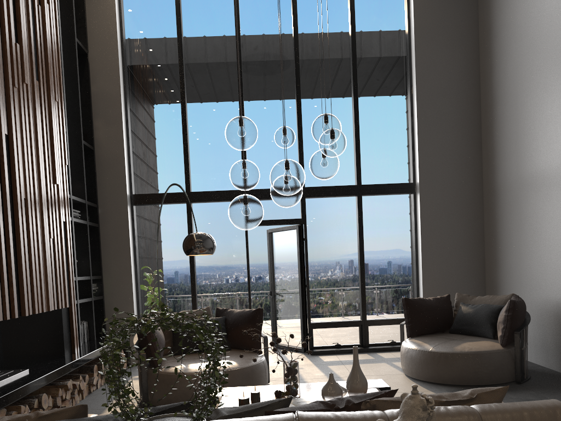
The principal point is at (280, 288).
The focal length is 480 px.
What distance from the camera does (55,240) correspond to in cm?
508

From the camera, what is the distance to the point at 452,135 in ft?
23.2

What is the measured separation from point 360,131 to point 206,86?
2.42 meters

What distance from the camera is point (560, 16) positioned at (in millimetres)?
5136

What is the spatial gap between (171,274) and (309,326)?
2240mm

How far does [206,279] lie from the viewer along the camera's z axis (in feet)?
24.0

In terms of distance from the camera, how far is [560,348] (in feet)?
17.8

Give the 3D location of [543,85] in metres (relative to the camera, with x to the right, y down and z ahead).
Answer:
(3.02, -2.32, 5.50)

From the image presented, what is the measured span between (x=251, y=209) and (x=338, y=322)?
4.44 m

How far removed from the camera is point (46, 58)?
5066 mm

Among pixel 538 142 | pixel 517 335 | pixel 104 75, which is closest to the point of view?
pixel 517 335

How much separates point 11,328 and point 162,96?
4.12 m

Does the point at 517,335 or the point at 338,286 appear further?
the point at 338,286

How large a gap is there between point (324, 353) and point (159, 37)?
5.32m

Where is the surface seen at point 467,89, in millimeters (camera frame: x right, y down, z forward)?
(2741, -2930, 7047)

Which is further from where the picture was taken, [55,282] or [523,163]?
[523,163]

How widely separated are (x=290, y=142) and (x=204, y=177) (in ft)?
12.4

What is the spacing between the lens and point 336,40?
7223 millimetres

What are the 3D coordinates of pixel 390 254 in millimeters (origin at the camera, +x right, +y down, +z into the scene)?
(1693, -532, 7392)

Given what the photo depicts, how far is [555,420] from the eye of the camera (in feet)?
5.50

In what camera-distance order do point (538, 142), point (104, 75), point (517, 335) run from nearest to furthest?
1. point (517, 335)
2. point (538, 142)
3. point (104, 75)

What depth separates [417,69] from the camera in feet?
23.0

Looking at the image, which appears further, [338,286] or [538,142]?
[338,286]
